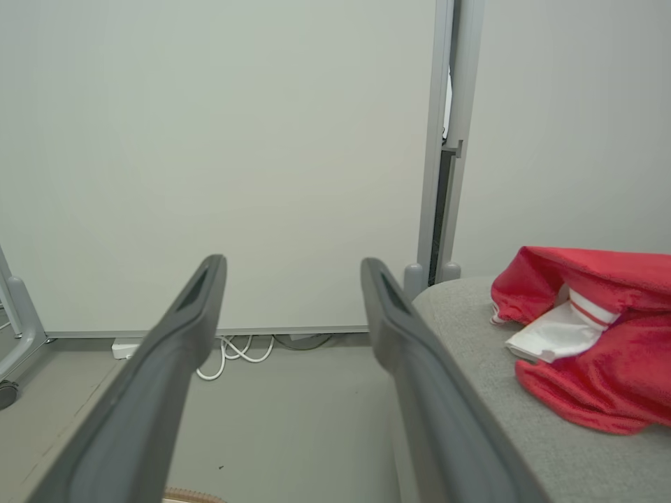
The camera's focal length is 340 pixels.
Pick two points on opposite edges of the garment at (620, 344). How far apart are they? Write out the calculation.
True size ~ 13.4 cm
Endpoints: (613, 433), (628, 253)
Apparent size = sqrt((628 - 613)**2 + (433 - 253)**2) = 181 px
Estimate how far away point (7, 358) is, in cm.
79.4
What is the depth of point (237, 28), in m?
0.58
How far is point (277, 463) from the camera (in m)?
0.60
